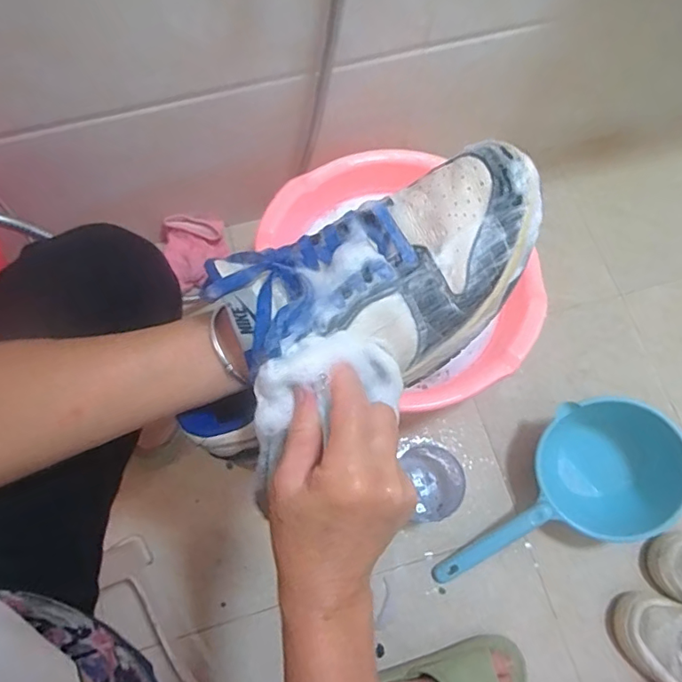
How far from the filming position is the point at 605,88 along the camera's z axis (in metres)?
0.838

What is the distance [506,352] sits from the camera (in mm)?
685

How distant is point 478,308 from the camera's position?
32.4cm

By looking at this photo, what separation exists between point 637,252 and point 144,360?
0.892m

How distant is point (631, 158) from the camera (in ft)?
3.277

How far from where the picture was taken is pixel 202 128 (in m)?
0.707

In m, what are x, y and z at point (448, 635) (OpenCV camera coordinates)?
(0.147, 0.406, 0.719)

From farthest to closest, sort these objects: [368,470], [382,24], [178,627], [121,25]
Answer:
[178,627]
[382,24]
[121,25]
[368,470]

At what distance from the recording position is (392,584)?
0.740 metres

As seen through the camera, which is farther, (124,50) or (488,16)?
(488,16)

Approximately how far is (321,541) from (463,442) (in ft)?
1.953

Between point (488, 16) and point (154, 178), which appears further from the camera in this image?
point (154, 178)

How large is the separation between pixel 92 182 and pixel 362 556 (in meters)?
0.666

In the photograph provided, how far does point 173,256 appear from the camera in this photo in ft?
2.856

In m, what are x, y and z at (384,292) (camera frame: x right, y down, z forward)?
(0.025, -0.028, 0.317)

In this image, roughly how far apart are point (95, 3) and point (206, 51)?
0.116 m

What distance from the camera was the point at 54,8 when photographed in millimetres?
524

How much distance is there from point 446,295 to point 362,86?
50.4cm

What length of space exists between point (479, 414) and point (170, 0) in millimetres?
670

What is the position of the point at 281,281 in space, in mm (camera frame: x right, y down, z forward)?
(-35, -35, 315)

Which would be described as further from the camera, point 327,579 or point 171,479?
point 171,479

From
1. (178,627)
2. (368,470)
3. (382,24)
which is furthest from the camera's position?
(178,627)

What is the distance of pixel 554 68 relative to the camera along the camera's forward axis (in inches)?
30.19
